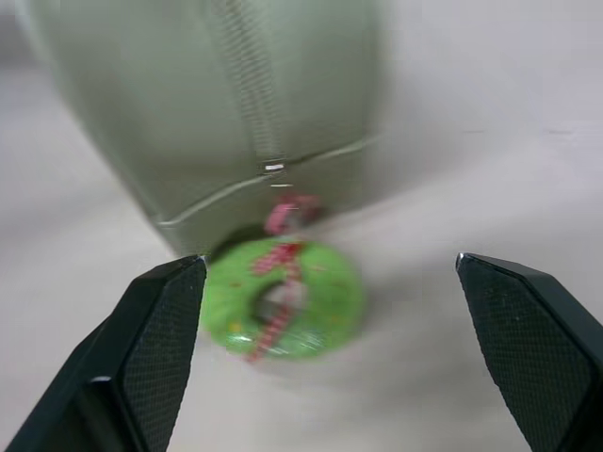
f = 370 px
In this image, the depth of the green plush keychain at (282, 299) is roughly 16 cm.
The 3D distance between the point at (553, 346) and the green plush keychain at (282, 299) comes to 11 cm.
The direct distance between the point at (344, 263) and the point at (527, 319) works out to 10 cm.
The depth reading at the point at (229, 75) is 11 cm.
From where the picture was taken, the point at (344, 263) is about 17 cm away.
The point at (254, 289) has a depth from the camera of 17 cm.
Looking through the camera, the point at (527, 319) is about 7 cm away.
